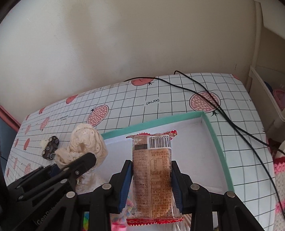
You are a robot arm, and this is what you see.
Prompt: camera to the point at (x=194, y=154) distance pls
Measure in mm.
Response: 169 millimeters or so.

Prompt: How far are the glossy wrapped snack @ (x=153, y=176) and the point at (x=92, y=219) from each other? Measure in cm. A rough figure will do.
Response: Straight line: 6 centimeters.

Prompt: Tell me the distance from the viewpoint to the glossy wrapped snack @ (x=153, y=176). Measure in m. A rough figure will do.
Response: The glossy wrapped snack @ (x=153, y=176) sits about 0.09 meters away.

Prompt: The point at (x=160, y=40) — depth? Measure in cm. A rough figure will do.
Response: Roughly 30 centimeters from the viewpoint.

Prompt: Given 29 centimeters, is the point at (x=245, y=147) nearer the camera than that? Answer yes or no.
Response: Yes.

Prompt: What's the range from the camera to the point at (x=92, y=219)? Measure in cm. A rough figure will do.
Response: The depth is 4 centimeters.

